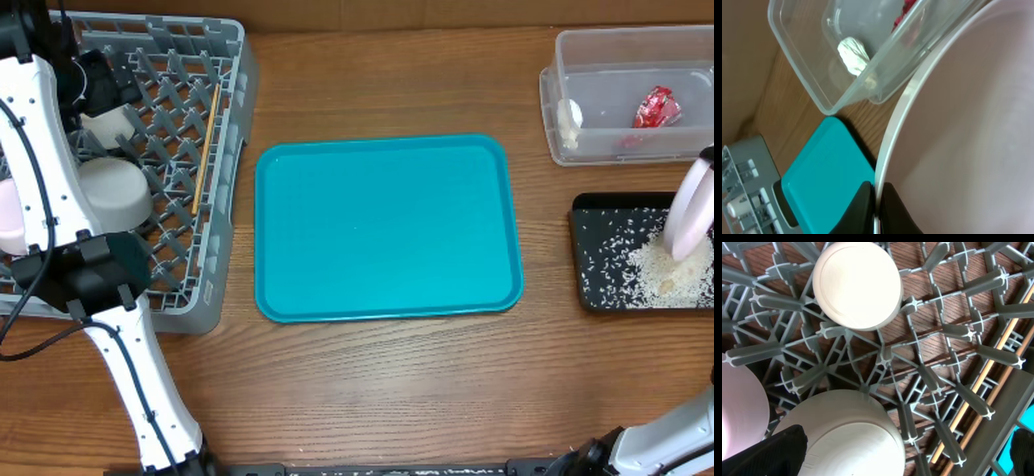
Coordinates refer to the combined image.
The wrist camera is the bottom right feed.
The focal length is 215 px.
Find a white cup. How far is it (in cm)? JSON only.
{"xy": [857, 285], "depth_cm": 13.7}
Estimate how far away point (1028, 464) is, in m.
0.082
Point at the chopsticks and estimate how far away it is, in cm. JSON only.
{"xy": [983, 374], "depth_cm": 25.7}
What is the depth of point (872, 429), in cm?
16.8
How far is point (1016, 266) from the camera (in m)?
0.257
